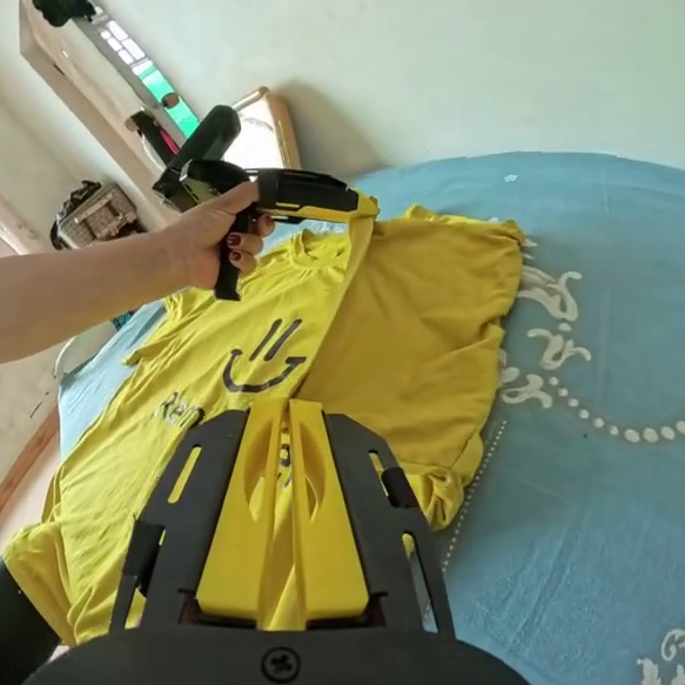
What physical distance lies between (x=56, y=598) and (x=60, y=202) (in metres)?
3.138

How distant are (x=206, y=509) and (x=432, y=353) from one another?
25.3 centimetres

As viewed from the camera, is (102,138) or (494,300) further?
(102,138)

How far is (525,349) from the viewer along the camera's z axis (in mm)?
261

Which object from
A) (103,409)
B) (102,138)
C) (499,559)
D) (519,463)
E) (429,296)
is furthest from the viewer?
(102,138)

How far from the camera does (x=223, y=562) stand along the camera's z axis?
55 millimetres

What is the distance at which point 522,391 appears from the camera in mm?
234

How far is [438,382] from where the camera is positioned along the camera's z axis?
10.30 inches

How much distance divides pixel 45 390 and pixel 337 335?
10.707 feet

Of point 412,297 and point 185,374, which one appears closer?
point 412,297

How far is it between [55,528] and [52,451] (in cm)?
278.3

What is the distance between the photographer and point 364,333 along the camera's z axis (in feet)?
1.126

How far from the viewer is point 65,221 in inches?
62.39

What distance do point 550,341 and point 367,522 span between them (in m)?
0.256

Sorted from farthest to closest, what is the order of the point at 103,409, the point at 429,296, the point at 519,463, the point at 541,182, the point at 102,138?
the point at 102,138
the point at 103,409
the point at 541,182
the point at 429,296
the point at 519,463

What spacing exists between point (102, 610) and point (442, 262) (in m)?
0.522

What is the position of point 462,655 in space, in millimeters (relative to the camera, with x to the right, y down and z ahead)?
(24, 52, 39)

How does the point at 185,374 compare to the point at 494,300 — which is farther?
the point at 185,374

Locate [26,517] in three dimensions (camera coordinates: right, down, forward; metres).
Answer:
(-2.381, 1.220, 1.468)

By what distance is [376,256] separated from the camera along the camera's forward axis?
43.2 cm

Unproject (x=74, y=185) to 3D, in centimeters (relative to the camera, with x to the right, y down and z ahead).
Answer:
(-219.9, -152.1, 212.0)

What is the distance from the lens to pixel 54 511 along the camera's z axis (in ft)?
1.161

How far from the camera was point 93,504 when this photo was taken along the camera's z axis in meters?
0.328
